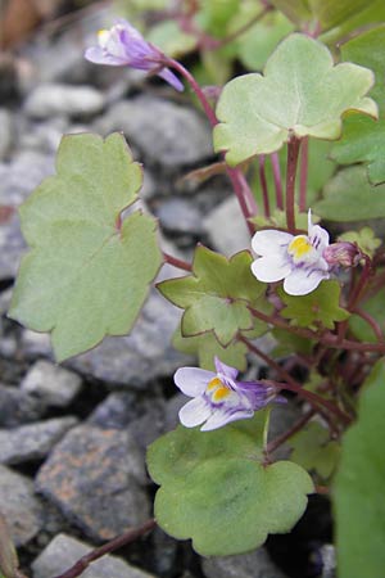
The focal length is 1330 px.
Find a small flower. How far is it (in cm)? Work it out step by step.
Position in the image: (220, 396)
Edge pixels: (181, 391), (285, 400)
Span in the image = √((285 − 181)² + (400 − 391)²) = 104 px
Physical span ≈ 1.2 cm
Depth = focal length × physical span / span in the image = 1330 × 1.2 / 104 = 15.3 cm
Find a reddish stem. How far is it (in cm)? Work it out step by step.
Position in the image: (291, 181)
Edge pixels: (289, 231), (293, 136)
Span in the image = √((293 − 289)² + (231 − 136)²) = 95 px
Physical span ≈ 1.1 cm
Depth = focal length × physical span / span in the image = 1330 × 1.1 / 95 = 15.4 cm
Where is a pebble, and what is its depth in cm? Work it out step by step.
Position in the image: (161, 130)
Edge pixels: (107, 113), (212, 149)
Span in the image = √((212 − 107)² + (149 − 113)²) = 111 px
Physical span ≈ 1.9 cm
Depth = focal length × physical span / span in the image = 1330 × 1.9 / 111 = 22.8 cm
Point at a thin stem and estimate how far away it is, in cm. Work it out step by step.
Position in the image: (231, 172)
Edge pixels: (176, 61), (253, 231)
Span in the image = √((253 − 176)² + (231 − 61)²) = 187 px
Physical span ≈ 2.4 cm
Depth = focal length × physical span / span in the image = 1330 × 2.4 / 187 = 17.1 cm
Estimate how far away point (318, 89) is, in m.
0.15
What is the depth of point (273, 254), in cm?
14.8
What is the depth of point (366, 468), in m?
0.13
